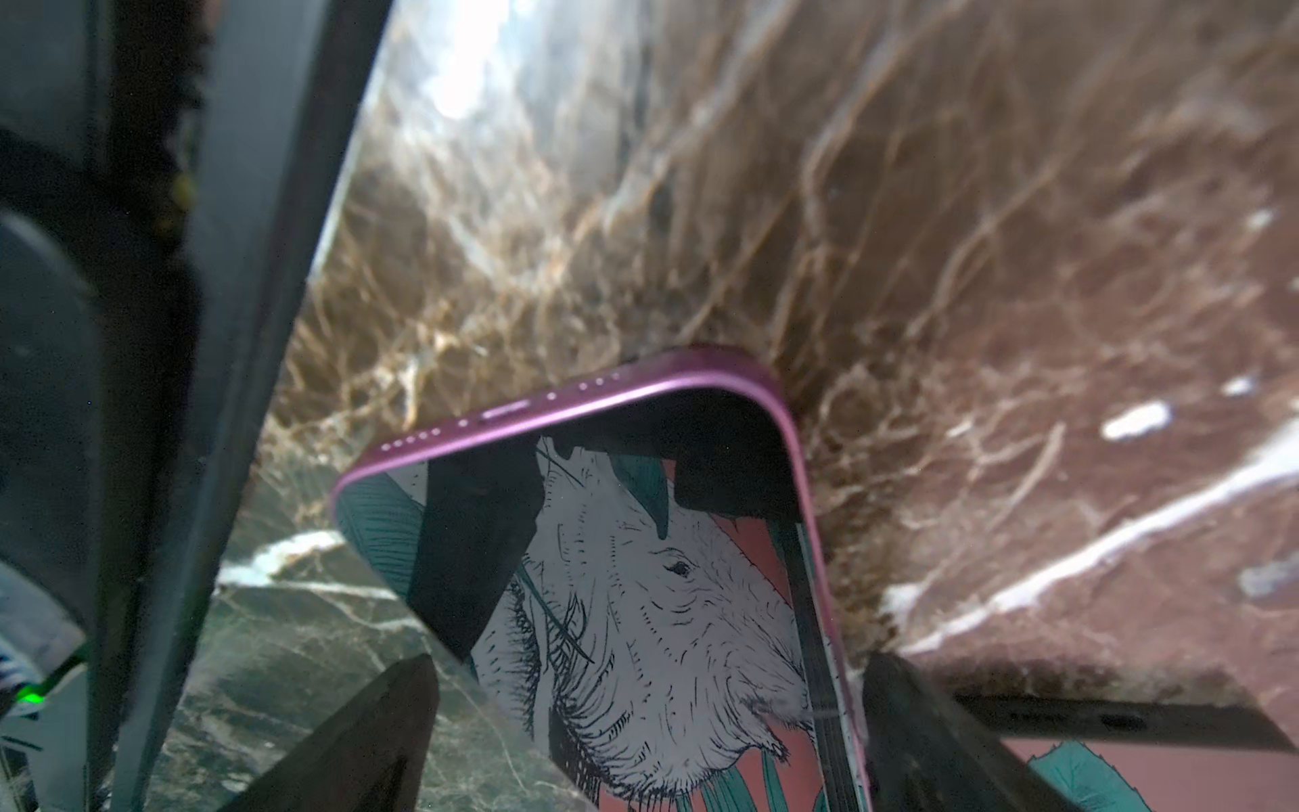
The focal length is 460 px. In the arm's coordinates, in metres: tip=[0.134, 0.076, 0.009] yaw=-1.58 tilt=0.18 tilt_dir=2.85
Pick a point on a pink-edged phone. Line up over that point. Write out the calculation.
Pink-edged phone: at (588, 528)
Going straight down, the gripper lands at: (647, 656)
Error right in the picture ≈ -0.010 m
Error up in the picture ≈ 0.036 m
Picture right, in the arm's axes = (cos(yaw), sin(yaw)) = (cos(-1.58), sin(-1.58)) = (-0.009, -1.000)
Picture up, in the arm's axes = (-sin(yaw), cos(yaw)) = (1.000, -0.009)
Move = error right × picture right + error up × picture up = -0.010 × (-0.009, -1.000) + 0.036 × (1.000, -0.009) = (0.036, 0.010) m
New position = tip + move = (0.134, 0.076) + (0.036, 0.010) = (0.170, 0.086) m
Distance to move = √(0.036² + 0.010²) = 0.037 m
Lined up to begin with (within 0.02 m)? 0.037 ≥ 0.02, so no
